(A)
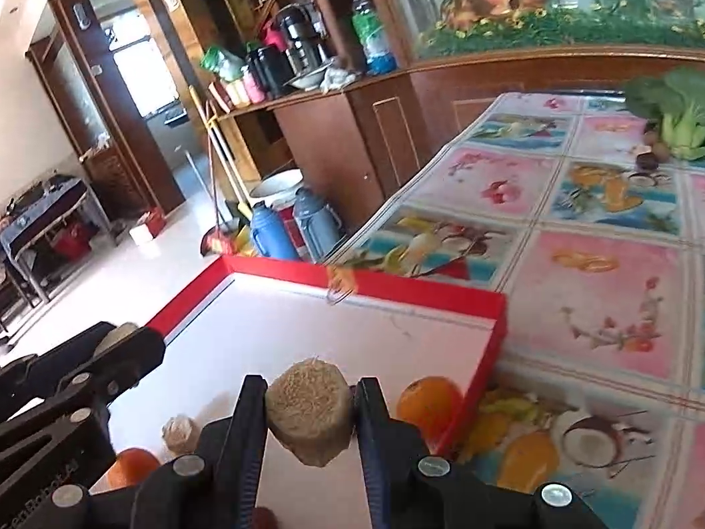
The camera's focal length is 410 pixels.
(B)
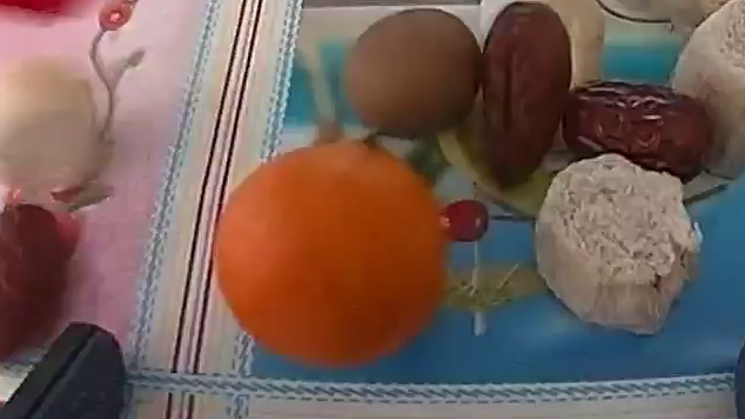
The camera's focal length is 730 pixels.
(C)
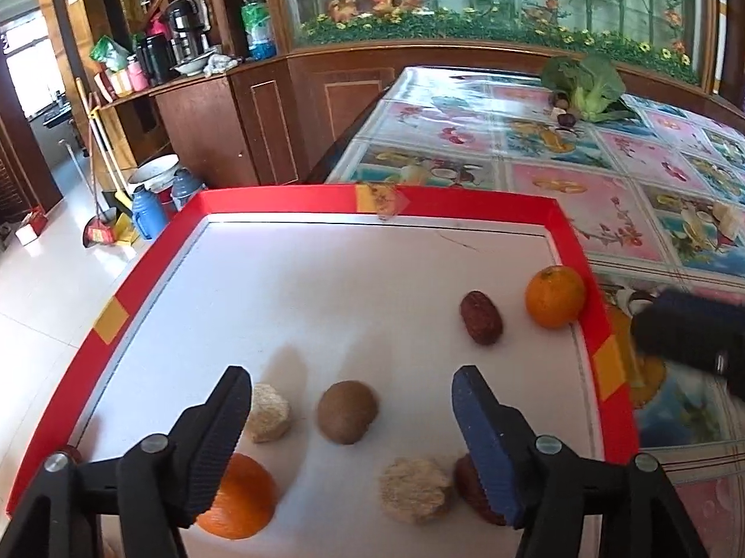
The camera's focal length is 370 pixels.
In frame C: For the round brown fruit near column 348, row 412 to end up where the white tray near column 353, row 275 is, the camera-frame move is 0.3 cm right, 5.0 cm up and 7.8 cm forward.
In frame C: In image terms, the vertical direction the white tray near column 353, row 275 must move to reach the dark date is down.
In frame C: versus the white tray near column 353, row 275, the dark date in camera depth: closer
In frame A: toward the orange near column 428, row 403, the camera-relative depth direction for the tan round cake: farther
